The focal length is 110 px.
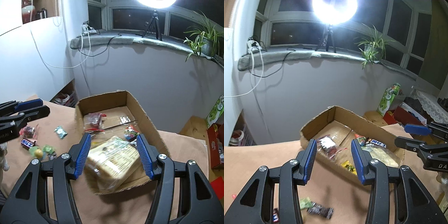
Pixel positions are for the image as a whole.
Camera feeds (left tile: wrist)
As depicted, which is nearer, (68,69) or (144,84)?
(144,84)

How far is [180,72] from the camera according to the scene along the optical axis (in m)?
0.478

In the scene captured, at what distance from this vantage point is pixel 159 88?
1.984ft

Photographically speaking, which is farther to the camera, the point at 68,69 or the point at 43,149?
the point at 68,69

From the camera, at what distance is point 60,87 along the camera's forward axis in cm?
69.4

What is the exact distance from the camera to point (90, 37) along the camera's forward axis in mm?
522

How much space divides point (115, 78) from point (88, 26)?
19.43 inches

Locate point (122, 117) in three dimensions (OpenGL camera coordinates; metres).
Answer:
(0.034, -0.016, -0.332)

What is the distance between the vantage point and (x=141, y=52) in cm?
49.5

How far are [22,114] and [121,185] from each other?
231 millimetres

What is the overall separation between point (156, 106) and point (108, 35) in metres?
0.580

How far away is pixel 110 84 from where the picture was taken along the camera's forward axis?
724mm

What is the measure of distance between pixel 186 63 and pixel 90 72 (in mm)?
634

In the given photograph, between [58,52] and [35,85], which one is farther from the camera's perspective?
[58,52]

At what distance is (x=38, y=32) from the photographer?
0.350m

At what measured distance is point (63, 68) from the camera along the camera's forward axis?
654mm

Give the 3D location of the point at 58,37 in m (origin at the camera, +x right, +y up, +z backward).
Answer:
(-0.350, 0.472, -0.495)
